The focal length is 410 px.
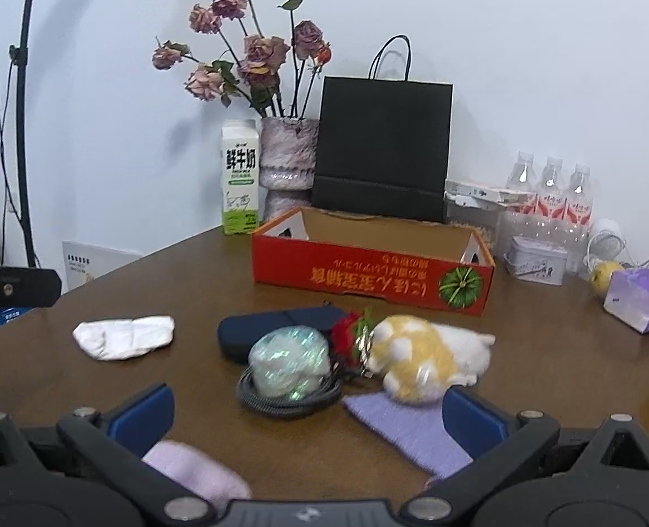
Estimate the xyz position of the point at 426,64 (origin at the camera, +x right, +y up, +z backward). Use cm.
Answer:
(21.4, 41.8, -77.8)

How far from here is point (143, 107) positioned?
3.376 feet

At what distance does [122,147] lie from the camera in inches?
42.84

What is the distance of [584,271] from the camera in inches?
28.97

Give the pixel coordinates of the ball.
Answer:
(288, 362)

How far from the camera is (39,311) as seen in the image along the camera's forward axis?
45.1cm

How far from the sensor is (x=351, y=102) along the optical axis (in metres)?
0.75

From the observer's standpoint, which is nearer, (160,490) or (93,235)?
(160,490)

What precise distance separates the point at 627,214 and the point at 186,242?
919 mm

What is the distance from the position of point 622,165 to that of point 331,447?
0.81 metres

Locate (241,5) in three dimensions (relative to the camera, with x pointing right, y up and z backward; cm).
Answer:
(-14.2, 46.0, -61.9)

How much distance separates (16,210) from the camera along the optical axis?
1355 millimetres

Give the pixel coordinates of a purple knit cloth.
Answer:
[406,431]

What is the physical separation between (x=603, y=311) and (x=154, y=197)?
1111mm

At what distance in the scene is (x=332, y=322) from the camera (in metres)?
0.42

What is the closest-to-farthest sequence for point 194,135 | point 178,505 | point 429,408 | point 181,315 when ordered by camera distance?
1. point 178,505
2. point 429,408
3. point 181,315
4. point 194,135

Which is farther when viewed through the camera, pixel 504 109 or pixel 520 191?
pixel 504 109

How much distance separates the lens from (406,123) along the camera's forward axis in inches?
28.40

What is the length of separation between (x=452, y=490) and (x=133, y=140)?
122.4 centimetres

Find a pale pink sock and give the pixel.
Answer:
(197, 472)
